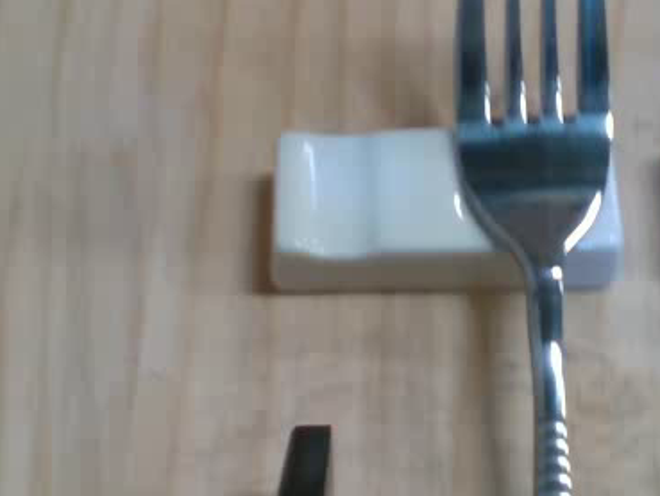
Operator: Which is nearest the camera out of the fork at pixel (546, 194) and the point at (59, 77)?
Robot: the fork at pixel (546, 194)
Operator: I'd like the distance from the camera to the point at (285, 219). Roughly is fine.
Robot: 23 centimetres
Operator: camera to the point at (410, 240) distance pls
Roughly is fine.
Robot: 22 centimetres
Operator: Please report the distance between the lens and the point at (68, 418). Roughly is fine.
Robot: 23 centimetres
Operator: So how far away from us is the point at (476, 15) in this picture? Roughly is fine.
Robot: 24 centimetres
